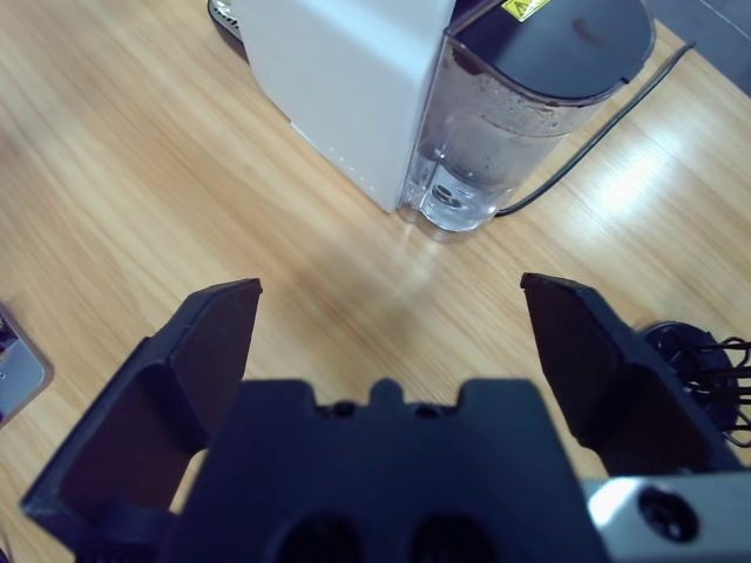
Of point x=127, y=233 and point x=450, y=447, point x=450, y=447 is higher.
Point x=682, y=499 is 0.236 metres above the table.
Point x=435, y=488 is 0.236 metres above the table.
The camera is 0.283 metres above the table.
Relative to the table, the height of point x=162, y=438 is 0.198 metres.
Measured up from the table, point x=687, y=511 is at 0.237 metres.
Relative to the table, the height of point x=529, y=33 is 0.168 metres.
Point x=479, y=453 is 0.234 metres above the table.
